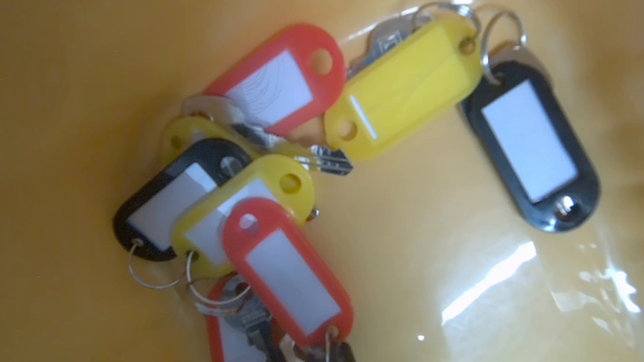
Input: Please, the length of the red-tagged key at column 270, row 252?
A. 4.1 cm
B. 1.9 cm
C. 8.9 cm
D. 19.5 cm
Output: A.
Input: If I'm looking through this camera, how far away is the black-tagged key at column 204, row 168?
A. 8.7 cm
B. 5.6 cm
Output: A.
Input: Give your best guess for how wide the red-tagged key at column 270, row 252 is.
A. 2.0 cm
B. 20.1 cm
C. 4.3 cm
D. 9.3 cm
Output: A.
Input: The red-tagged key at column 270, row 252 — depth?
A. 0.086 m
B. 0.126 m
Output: A.
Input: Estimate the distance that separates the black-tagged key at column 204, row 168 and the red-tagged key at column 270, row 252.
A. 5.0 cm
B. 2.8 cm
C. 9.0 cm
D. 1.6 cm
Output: B.
